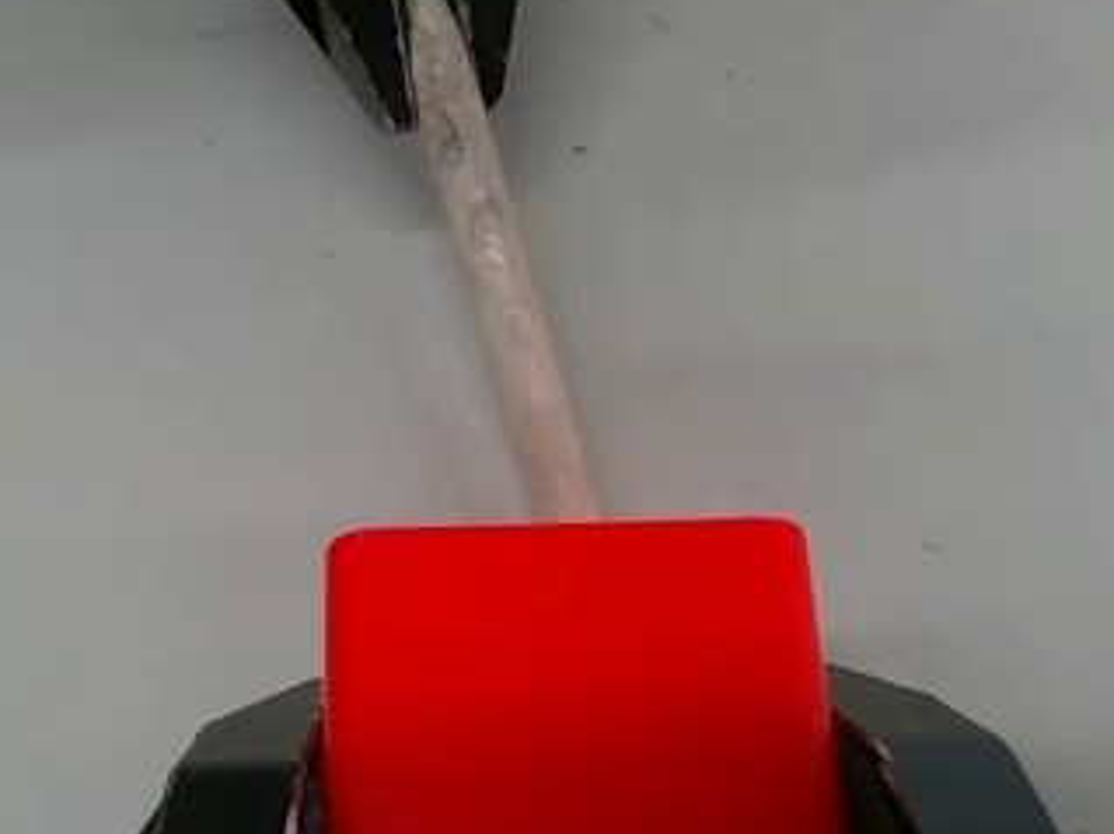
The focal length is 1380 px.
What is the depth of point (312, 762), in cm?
8.0
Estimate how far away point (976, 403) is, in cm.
11.1
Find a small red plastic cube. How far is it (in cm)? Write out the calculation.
Position in the image: (581, 772)
Edges: (328, 790), (837, 771)
Size in pixels = √((837 − 328)² + (790 − 771)²) = 509 px
Actual size ≈ 2.9 cm
Depth = focal length × actual size ÷ size in pixels = 1380 × 2.9 ÷ 509 = 7.9 cm
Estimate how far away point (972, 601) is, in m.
0.105
